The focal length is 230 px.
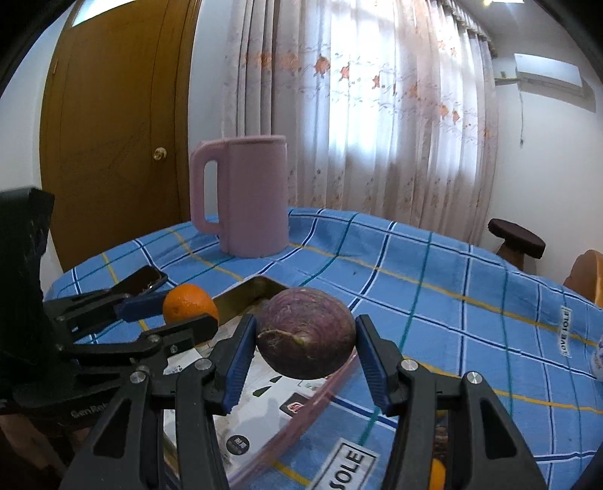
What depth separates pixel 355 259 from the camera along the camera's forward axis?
1.293ft

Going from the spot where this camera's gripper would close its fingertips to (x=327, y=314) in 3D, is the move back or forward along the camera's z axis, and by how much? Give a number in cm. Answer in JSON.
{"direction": "back", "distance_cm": 3.1}

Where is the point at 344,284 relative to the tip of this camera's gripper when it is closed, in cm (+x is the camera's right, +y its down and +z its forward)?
(5.9, 0.0, 21.0)

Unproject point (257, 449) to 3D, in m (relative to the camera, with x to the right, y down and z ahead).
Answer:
(-0.035, 0.145, 0.130)

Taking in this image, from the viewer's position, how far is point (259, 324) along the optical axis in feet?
0.345

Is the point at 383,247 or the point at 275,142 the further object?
the point at 383,247

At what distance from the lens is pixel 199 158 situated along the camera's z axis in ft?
1.019

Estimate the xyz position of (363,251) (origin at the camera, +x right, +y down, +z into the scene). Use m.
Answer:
(0.104, -0.013, 0.398)

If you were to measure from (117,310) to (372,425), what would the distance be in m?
0.218

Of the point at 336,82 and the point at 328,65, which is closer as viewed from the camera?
the point at 328,65

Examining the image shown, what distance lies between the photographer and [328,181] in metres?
1.098

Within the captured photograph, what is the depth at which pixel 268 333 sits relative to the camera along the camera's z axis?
9.5 centimetres

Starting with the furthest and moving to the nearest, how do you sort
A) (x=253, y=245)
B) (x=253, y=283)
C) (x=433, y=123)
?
(x=433, y=123) > (x=253, y=245) > (x=253, y=283)

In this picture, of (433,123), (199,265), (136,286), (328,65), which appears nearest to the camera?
(136,286)

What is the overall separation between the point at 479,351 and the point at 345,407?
18.3 centimetres

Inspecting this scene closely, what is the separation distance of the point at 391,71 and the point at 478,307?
4.364 ft

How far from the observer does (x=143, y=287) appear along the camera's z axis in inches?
11.57

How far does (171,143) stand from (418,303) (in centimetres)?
106.3

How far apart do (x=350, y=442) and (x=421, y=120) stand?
4.958 feet

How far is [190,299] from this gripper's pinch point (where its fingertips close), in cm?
7.8

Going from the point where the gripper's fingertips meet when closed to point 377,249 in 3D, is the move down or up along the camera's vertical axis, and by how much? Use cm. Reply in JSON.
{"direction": "up", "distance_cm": 5.4}

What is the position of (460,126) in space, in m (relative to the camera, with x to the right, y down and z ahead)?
(1.233, -1.051, 1.280)

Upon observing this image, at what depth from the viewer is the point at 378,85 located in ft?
3.048

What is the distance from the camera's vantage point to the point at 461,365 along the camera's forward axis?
19.5cm

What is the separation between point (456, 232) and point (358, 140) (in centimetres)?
128.5

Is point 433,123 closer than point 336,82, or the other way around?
point 336,82

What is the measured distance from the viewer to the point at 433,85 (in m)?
0.993
